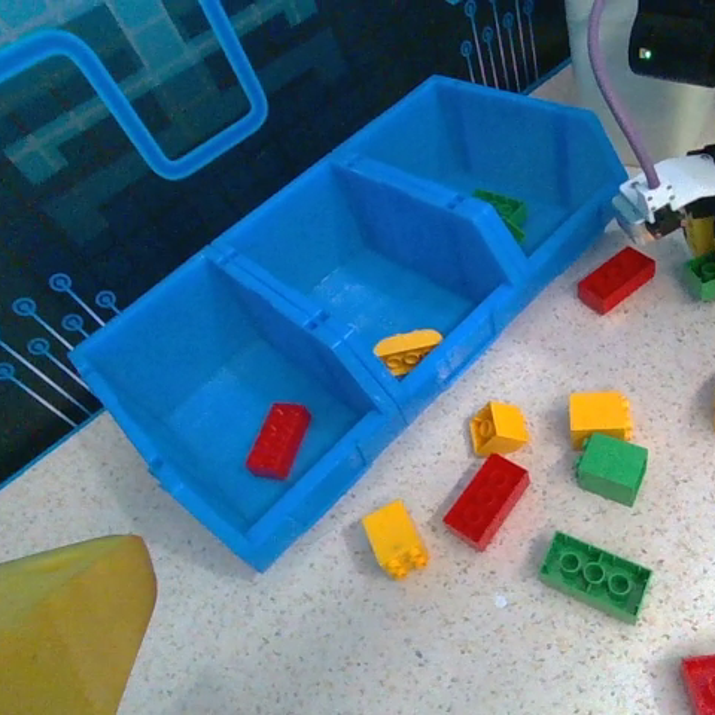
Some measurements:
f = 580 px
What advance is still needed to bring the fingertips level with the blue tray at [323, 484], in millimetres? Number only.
262
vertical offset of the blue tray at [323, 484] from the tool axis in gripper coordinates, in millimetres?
200 down
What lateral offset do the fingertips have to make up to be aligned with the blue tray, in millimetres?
81 to the left
